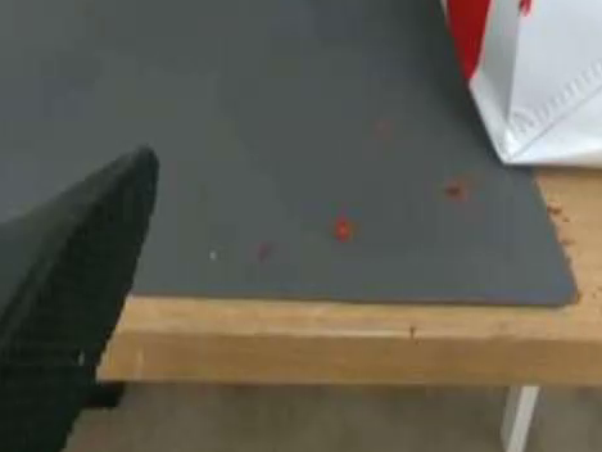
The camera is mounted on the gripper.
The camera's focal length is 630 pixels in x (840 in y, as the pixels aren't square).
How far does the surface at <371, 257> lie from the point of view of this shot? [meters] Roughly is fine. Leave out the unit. 0.28
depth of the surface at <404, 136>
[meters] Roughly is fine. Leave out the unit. 0.36
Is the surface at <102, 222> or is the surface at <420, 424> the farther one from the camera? surface at <420, 424>
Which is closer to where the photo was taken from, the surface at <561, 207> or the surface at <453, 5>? surface at <561, 207>
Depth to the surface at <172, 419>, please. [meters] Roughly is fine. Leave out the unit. 1.24
